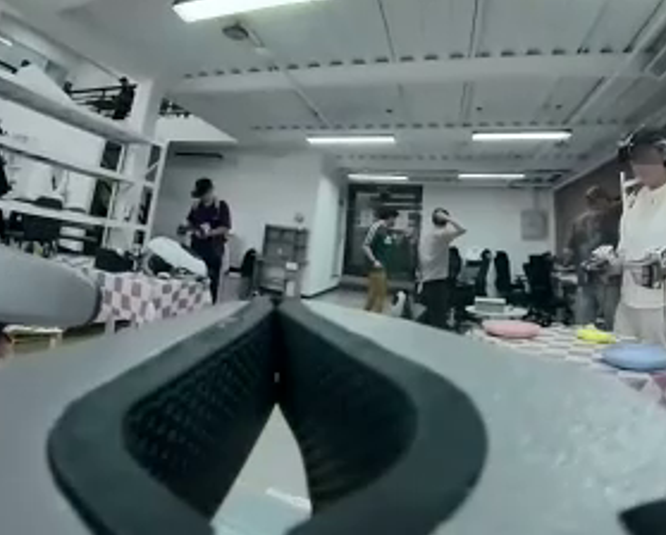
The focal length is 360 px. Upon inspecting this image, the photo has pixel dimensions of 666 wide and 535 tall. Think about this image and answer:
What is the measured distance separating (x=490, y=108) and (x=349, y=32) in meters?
2.24

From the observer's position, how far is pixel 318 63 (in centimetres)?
315.1

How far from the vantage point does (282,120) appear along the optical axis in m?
4.83

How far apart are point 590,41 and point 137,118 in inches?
178.04

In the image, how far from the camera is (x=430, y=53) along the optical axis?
283.6cm

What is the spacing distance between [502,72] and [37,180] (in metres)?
6.39

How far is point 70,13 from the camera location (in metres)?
2.14

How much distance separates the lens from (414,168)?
210.01 inches

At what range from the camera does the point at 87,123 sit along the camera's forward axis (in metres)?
2.62

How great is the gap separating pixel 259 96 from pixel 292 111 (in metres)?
0.59

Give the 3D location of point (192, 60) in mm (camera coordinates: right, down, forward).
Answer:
(-1513, -2142, 3191)

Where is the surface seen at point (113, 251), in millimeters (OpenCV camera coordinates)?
(-1236, -15, 1872)

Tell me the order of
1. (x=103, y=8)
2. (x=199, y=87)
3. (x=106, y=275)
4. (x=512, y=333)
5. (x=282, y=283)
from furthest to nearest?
(x=282, y=283)
(x=199, y=87)
(x=103, y=8)
(x=106, y=275)
(x=512, y=333)

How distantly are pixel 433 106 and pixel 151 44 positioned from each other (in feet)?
10.90

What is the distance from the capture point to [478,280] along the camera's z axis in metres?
5.54

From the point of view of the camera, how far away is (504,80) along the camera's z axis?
10.396 ft

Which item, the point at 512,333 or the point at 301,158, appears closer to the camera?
the point at 512,333

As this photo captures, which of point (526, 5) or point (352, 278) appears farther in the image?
point (352, 278)

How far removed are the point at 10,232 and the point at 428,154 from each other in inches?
208.99

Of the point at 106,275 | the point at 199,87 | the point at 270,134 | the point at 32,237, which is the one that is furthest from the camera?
the point at 270,134

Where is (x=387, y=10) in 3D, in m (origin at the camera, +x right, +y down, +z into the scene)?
(0.486, -1.857, 2.220)

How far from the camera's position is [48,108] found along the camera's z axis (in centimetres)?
222.3

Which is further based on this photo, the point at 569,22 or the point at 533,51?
the point at 533,51
